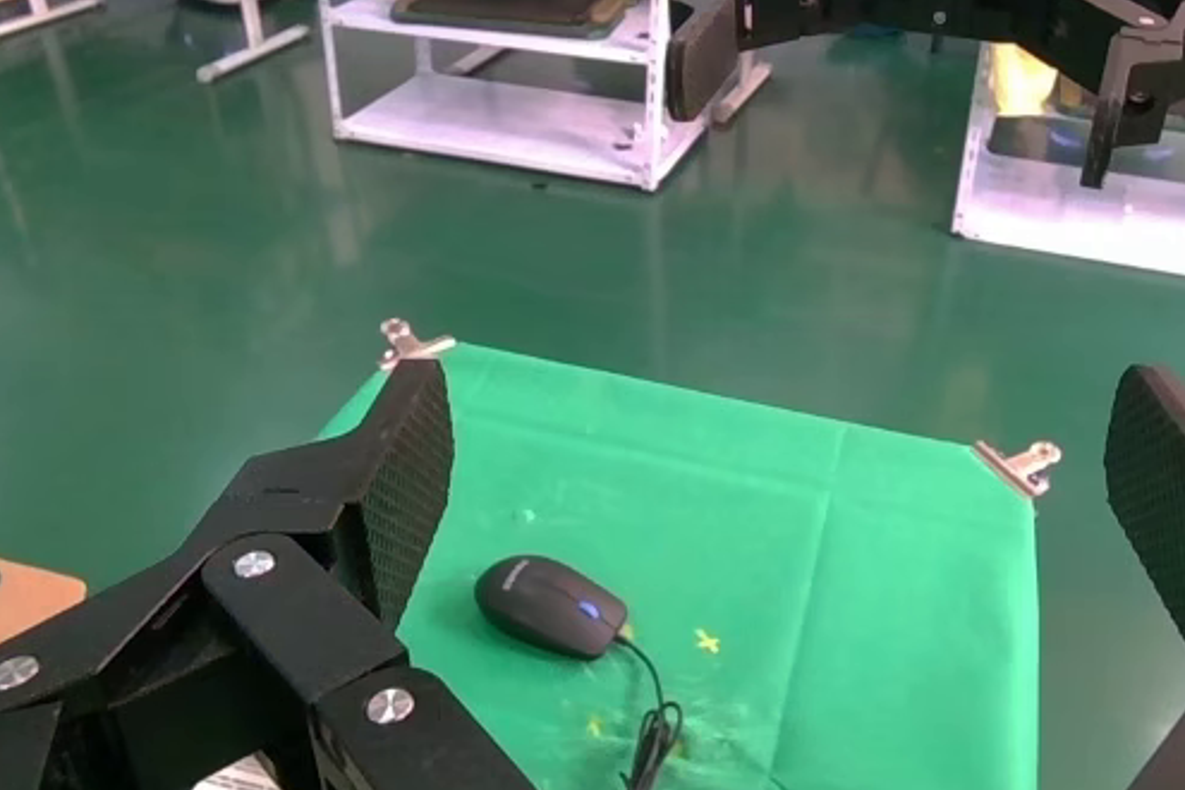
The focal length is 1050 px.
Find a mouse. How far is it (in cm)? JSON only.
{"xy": [539, 599], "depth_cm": 67.2}
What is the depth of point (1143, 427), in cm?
14.8
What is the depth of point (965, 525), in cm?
81.1
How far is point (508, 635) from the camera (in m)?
0.694
